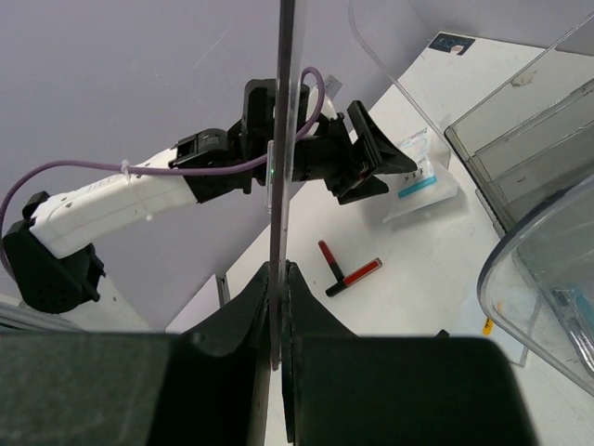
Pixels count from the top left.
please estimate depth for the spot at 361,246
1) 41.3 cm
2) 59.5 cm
2

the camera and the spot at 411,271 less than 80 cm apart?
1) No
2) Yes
2

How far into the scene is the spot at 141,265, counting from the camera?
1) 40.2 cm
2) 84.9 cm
2

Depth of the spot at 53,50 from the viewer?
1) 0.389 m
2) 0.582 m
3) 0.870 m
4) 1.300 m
2

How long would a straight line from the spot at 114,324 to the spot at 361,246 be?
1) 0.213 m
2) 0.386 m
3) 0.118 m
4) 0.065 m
2

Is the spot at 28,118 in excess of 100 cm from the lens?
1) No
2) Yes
1

